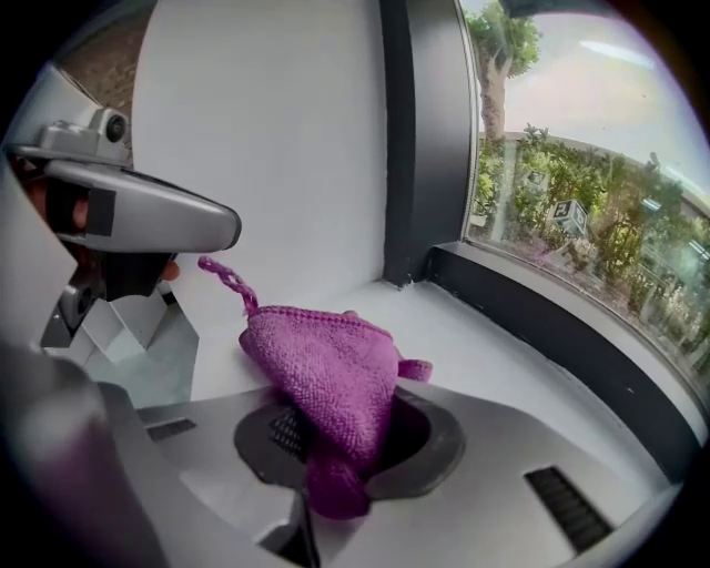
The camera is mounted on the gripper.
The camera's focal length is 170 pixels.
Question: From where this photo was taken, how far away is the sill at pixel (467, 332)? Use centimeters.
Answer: 16.2

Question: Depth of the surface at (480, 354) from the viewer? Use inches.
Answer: 5.4

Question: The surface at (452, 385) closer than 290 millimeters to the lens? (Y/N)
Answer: Y.

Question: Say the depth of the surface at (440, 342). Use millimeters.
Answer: 156

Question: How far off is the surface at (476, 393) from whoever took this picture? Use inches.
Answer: 4.2

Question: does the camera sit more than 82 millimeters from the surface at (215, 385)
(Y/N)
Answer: Y.

